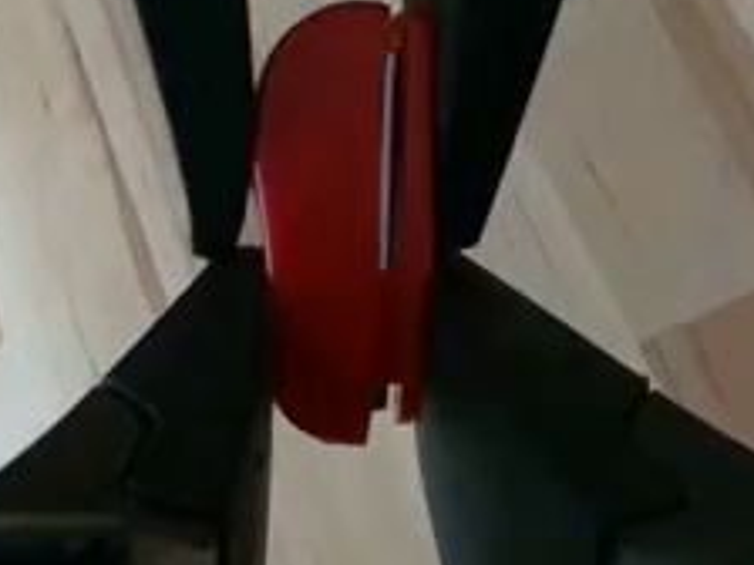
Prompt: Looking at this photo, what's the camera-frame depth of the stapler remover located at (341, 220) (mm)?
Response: It's roughly 95 millimetres from the lens.

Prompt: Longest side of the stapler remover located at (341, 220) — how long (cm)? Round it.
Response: It's about 4 centimetres long.

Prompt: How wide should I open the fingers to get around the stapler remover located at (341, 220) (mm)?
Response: Something like 15 millimetres.

